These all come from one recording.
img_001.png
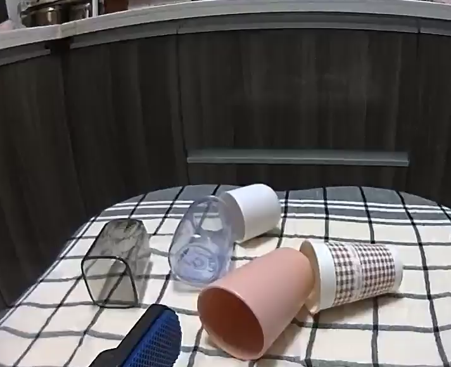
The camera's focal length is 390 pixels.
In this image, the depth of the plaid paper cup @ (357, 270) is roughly 34.5 cm.
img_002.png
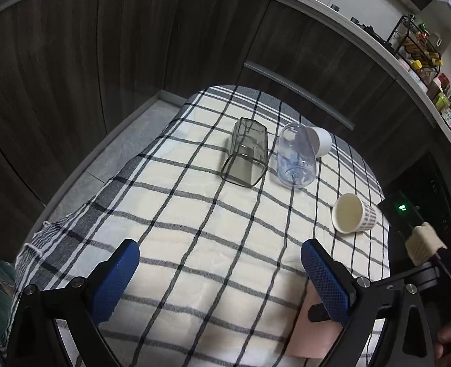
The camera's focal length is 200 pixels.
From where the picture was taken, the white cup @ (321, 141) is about 35.6 cm away.
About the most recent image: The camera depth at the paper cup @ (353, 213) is 29.9 cm.
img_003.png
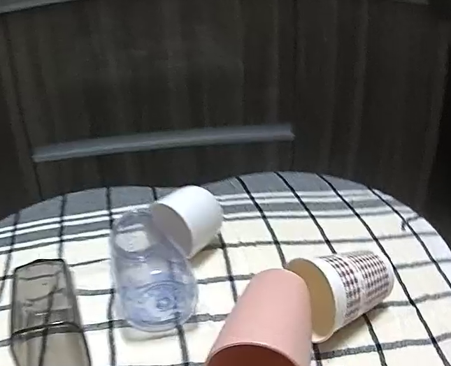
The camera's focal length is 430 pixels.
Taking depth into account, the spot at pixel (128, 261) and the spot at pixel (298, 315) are 15.0 cm apart.
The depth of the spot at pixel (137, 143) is 92.1 cm.
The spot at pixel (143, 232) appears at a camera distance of 39.2 cm.
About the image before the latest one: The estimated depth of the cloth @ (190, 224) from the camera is 25.5 cm.
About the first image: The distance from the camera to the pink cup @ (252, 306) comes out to 29.7 cm.
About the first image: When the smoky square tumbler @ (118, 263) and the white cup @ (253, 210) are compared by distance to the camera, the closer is the smoky square tumbler.
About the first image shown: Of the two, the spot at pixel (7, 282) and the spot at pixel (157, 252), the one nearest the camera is the spot at pixel (157, 252).
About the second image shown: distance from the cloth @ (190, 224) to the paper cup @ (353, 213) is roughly 27.9 cm
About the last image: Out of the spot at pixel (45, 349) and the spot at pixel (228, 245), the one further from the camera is the spot at pixel (228, 245).
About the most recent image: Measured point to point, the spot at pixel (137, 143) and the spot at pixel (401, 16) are 69.3 cm apart.
